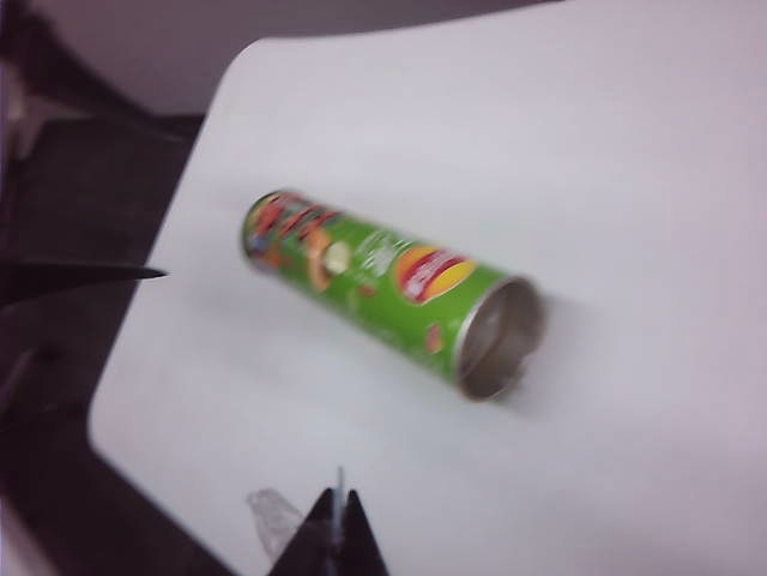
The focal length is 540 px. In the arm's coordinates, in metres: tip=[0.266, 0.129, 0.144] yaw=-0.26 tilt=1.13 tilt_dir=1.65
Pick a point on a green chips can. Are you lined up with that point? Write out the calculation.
Green chips can: pixel (467, 318)
Where the gripper would land, going straight down: (639, 542)
Offset right in the image ≈ -0.041 m
Offset up in the image ≈ 0.091 m
Image right, in the arm's axes = (cos(yaw), sin(yaw)) = (cos(-0.26), sin(-0.26)) = (0.966, -0.257)
Image up, in the arm's axes = (-sin(yaw), cos(yaw)) = (0.257, 0.966)
Move = offset right * image right + offset up * image up = -0.041 * (0.966, -0.257) + 0.091 * (0.257, 0.966) = (-0.016, 0.098) m
Goal = tip + move = (0.266, 0.129) + (-0.016, 0.098) = (0.250, 0.227) m
Distance to move = sqrt((-0.016)^2 + 0.098^2) = 0.099 m
Lined up (within 0.02 m)? 0.099 >= 0.02, so no
